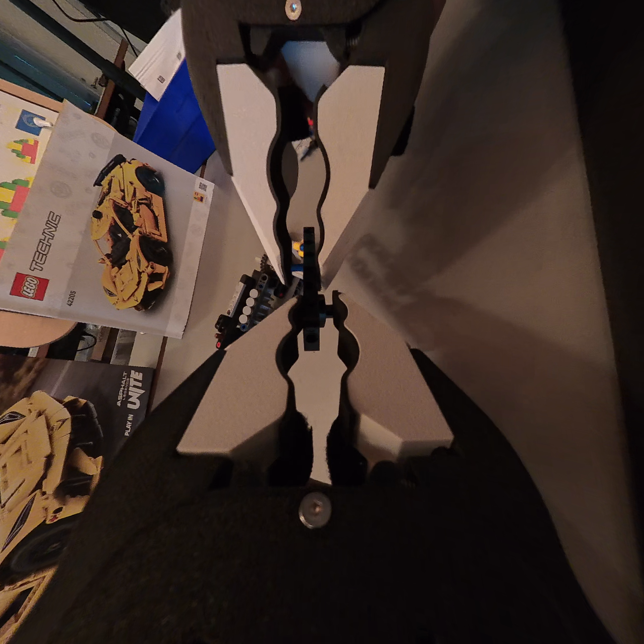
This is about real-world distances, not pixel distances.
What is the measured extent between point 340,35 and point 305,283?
0.097 metres

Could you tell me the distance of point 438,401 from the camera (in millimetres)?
76

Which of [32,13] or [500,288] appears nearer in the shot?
[500,288]

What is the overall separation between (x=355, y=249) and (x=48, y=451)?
439mm

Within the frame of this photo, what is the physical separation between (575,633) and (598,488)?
100 millimetres

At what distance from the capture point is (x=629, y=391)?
101 millimetres

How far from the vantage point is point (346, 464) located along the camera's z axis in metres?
0.178

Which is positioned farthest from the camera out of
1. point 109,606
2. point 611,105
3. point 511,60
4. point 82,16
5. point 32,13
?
point 82,16

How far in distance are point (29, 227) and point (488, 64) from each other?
0.457 metres

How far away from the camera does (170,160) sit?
1.690 ft

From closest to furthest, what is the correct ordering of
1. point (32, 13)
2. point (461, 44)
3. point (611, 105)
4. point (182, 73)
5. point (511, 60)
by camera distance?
point (611, 105)
point (511, 60)
point (461, 44)
point (182, 73)
point (32, 13)

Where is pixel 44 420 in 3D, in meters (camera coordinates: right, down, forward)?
(-0.345, 0.122, 0.336)

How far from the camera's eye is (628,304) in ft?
0.342

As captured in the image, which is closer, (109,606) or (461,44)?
(109,606)

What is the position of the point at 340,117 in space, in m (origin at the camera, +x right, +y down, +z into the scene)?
(0.008, -0.083, 0.109)

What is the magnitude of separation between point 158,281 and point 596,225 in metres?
0.441

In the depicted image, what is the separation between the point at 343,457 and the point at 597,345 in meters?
0.146

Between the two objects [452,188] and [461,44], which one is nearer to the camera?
[452,188]

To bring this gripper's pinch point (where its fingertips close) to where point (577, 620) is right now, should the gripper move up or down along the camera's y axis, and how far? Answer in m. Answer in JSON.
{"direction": "down", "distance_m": 0.059}

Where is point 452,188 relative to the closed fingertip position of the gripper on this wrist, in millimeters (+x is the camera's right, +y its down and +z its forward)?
(85, -73, 23)

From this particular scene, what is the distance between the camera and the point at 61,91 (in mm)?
3185

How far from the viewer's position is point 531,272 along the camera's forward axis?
0.449ft

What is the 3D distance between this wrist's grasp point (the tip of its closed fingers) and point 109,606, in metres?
0.130

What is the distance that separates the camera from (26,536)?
1.007 feet

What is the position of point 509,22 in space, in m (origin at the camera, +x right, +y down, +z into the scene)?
(0.122, -0.195, 0.176)

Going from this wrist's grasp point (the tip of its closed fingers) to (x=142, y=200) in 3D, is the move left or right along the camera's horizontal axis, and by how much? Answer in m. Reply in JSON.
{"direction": "left", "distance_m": 0.258}

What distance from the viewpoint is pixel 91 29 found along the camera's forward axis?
10.555 ft
